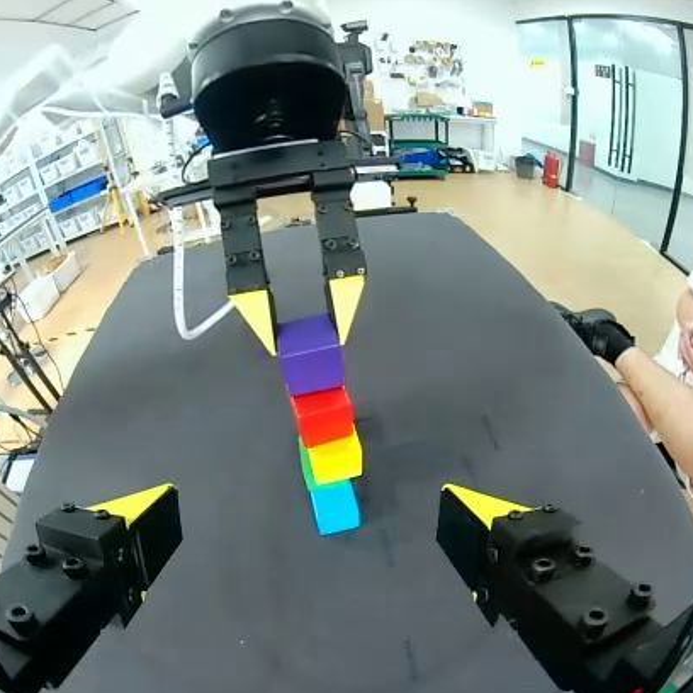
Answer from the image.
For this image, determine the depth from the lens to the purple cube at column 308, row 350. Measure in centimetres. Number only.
17.8
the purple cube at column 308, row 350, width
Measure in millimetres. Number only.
30
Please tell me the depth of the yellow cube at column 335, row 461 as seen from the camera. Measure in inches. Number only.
8.0
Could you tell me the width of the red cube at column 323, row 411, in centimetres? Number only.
3.1
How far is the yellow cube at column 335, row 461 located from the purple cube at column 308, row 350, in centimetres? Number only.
6.9
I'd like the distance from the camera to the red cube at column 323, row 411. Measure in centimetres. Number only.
18.7
